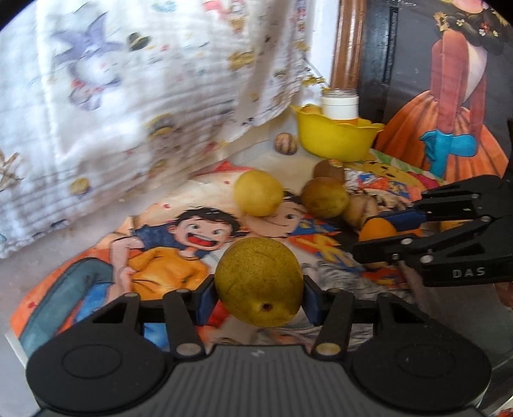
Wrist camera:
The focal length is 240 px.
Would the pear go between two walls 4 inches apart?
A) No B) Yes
B) Yes
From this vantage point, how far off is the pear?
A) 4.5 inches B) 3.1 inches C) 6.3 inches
A) 4.5 inches
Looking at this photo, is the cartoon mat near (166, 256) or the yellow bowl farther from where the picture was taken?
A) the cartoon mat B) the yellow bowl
B) the yellow bowl
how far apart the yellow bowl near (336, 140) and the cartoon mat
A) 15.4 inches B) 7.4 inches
A) 15.4 inches
